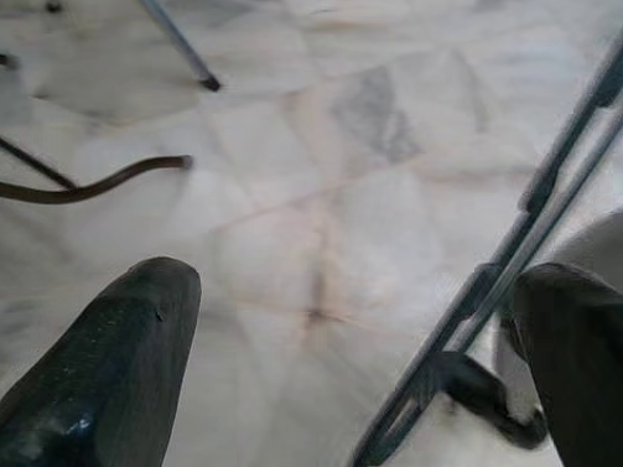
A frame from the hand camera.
Is the camera closer to point column 611, row 317 than to point column 114, row 140? Answer yes or no.
yes
For point column 218, row 384 and point column 476, row 113, which is farther from the camera?
point column 476, row 113
Give an estimate of the distance between point column 222, row 306 and point column 149, row 284. I need it in inches.
31.5
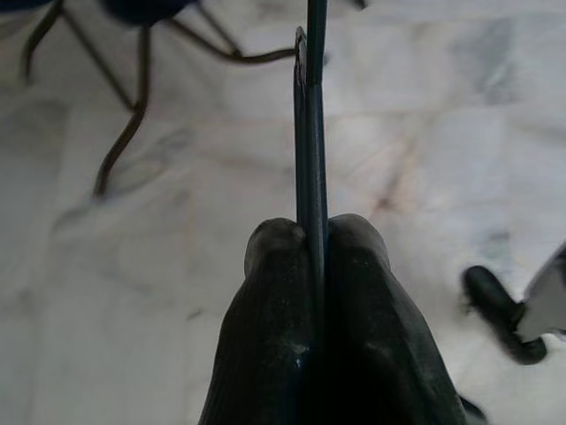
Give an estimate of the distance between point column 76, row 120 and point column 420, row 228. I need it in inches.
33.8
